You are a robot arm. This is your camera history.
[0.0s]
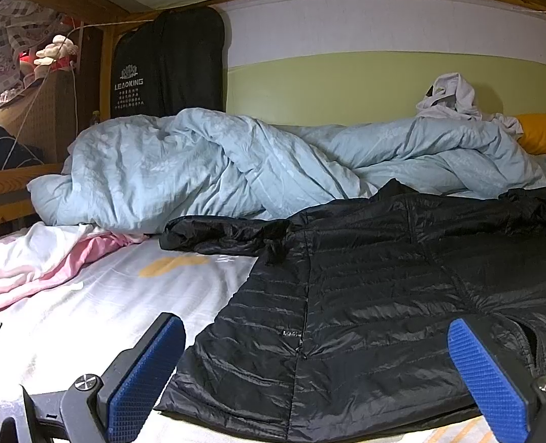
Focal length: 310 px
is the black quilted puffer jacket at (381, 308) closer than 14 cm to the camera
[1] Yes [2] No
2
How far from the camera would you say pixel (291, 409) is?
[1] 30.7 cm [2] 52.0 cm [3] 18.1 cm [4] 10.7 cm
3
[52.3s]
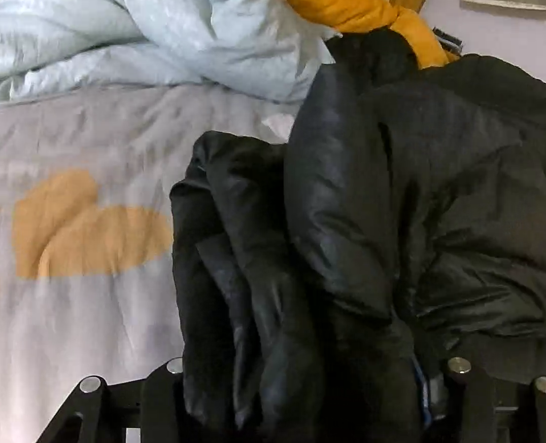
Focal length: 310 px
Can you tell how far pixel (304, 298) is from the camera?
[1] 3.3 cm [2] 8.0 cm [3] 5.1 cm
2
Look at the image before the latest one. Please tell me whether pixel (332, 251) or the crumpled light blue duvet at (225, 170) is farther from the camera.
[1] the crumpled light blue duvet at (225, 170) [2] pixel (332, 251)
1
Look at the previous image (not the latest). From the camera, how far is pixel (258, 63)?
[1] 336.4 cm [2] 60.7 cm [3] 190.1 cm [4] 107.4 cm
4
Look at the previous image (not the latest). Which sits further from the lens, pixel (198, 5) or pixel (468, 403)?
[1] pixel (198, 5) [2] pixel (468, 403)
1
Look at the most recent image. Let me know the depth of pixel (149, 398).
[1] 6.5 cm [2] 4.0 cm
1
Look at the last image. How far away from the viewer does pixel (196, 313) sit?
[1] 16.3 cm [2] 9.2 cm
2
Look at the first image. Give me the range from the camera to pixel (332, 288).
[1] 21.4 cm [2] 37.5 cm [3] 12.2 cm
2
